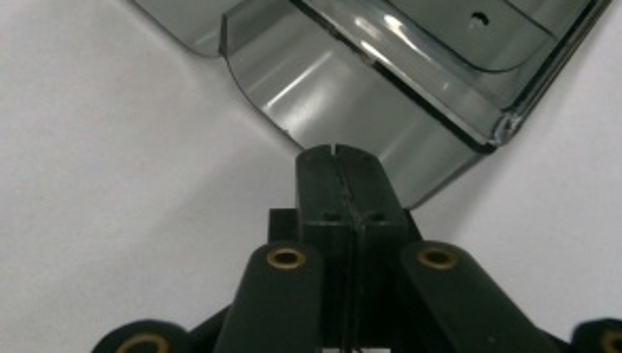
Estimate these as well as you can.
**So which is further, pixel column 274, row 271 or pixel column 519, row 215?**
Pixel column 519, row 215.

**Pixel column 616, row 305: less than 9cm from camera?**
Nope.

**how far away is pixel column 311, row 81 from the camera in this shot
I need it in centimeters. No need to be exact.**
13cm.

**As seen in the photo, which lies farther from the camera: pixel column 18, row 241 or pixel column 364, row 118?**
Pixel column 364, row 118.

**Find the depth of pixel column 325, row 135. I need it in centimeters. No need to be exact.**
12cm.

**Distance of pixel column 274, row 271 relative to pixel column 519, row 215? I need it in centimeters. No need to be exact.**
9cm.

